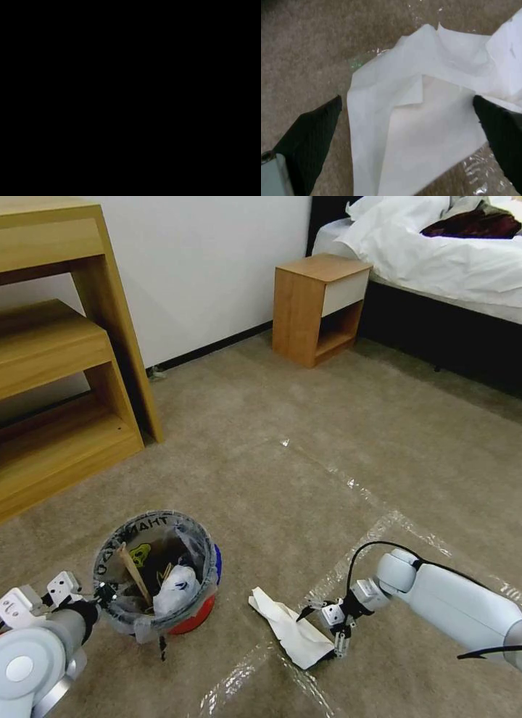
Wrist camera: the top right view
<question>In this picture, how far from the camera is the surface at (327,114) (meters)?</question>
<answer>0.10 m</answer>
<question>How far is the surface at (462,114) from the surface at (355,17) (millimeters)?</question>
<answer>150 mm</answer>
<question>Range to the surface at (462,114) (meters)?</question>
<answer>0.13 m</answer>
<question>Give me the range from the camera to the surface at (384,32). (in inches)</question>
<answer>8 in</answer>
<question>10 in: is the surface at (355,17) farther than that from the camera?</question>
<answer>no</answer>
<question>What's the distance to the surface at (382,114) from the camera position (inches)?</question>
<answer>5 in</answer>
